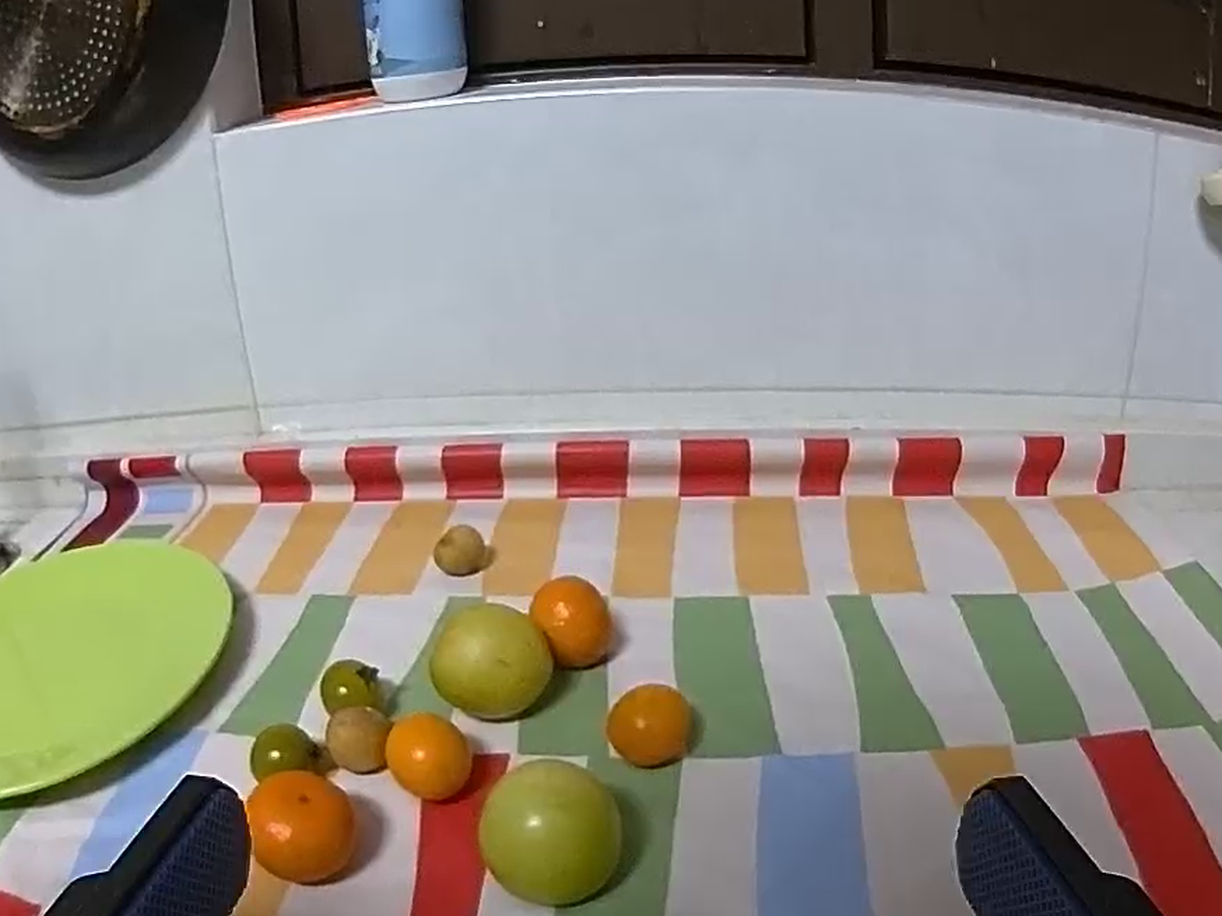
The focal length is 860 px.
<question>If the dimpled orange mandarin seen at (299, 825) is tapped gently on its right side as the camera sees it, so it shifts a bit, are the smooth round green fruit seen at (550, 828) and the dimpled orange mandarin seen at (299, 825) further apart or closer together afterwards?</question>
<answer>further apart</answer>
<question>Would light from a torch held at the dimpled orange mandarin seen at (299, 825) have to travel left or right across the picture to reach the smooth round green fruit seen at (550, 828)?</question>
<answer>right</answer>
